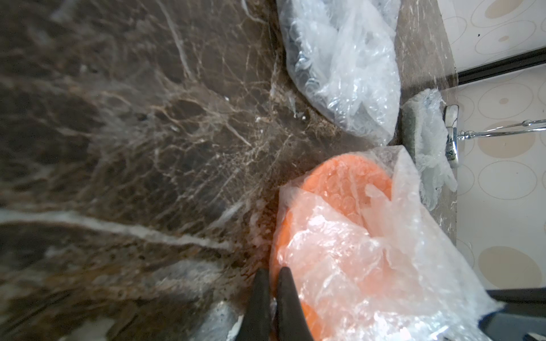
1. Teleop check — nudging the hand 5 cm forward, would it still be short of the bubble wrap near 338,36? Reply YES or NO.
YES
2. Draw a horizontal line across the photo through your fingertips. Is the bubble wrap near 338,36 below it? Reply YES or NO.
NO.
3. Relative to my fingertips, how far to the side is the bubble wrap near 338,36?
41 mm right, roughly.
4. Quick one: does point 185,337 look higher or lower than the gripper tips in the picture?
In the picture, point 185,337 appears lower than the gripper tips.
